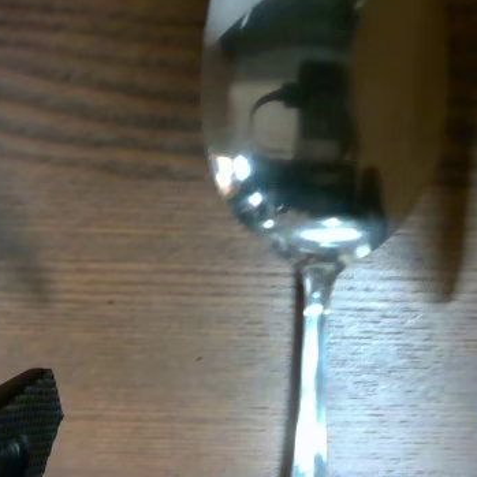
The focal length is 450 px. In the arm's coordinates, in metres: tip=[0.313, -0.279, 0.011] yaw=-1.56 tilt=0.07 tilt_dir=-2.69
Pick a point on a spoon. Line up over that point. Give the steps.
Spoon: pixel (325, 53)
Where the gripper would land: (262, 328)
Offset right in the image ≈ 0.010 m
Offset up in the image ≈ 0.067 m
Image right, in the arm's axes = (cos(yaw), sin(yaw)) = (cos(-1.56), sin(-1.56)) = (0.011, -1.000)
Image up, in the arm's axes = (-sin(yaw), cos(yaw)) = (1.000, 0.011)
Move = offset right × image right + offset up × image up = 0.010 × (0.011, -1.000) + 0.067 × (1.000, 0.011) = (0.067, -0.009) m
Target = tip + move = (0.313, -0.279) + (0.067, -0.009) = (0.380, -0.288) m
Length of the move = √(0.067² + (-0.009)²) = 0.068 m
Lined up already (within 0.02 m)? 0.068 ≥ 0.02, so no
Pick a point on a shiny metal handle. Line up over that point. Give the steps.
Shiny metal handle: pixel (319, 274)
Where the gripper would land: (262, 328)
Offset right in the image ≈ 0.011 m
Offset up in the image ≈ 0.022 m
Image right, in the arm's axes = (cos(yaw), sin(yaw)) = (cos(-1.56), sin(-1.56)) = (0.011, -1.000)
Image up, in the arm's axes = (-sin(yaw), cos(yaw)) = (1.000, 0.011)
Move = offset right × image right + offset up × image up = 0.011 × (0.011, -1.000) + 0.022 × (1.000, 0.011) = (0.022, -0.011) m
Target = tip + move = (0.313, -0.279) + (0.022, -0.011) = (0.335, -0.290) m
Length of the move = √(0.022² + (-0.011)²) = 0.025 m
Lined up already (within 0.02 m)? 0.025 ≥ 0.02, so no
